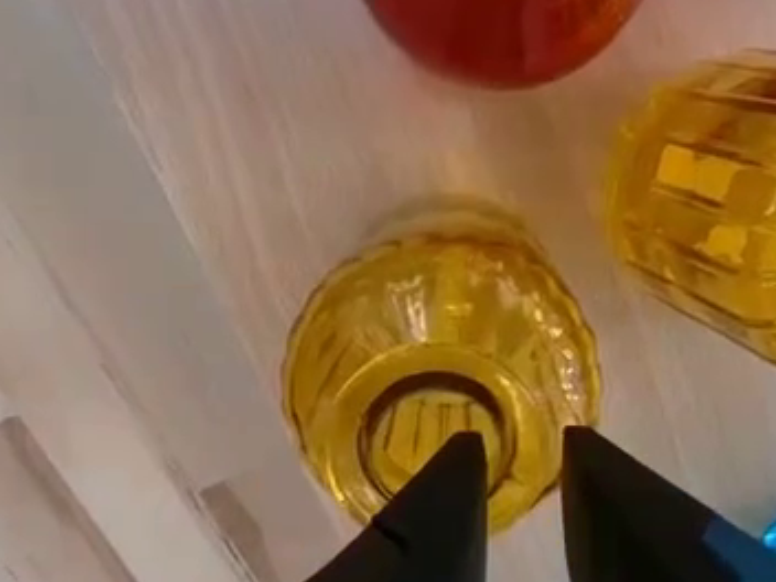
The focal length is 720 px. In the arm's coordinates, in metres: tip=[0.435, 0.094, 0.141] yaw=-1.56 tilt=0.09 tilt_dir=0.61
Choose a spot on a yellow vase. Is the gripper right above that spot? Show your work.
Yellow vase: at (437, 371)
Going straight down, the gripper lands at: (521, 426)
Offset right in the picture ≈ -0.014 m
Offset up in the picture ≈ 0.010 m
Picture right, in the arm's axes = (cos(yaw), sin(yaw)) = (cos(-1.56), sin(-1.56)) = (0.011, -1.000)
Picture up, in the arm's axes = (-sin(yaw), cos(yaw)) = (1.000, 0.011)
Move = offset right × picture right + offset up × picture up = -0.014 × (0.011, -1.000) + 0.010 × (1.000, 0.011) = (0.010, 0.014) m
New position = tip + move = (0.435, 0.094) + (0.010, 0.014) = (0.445, 0.108) m
Length of the move = √(0.010² + 0.014²) = 0.017 m
Lined up (within 0.02 m)? 0.017 < 0.02, so yes
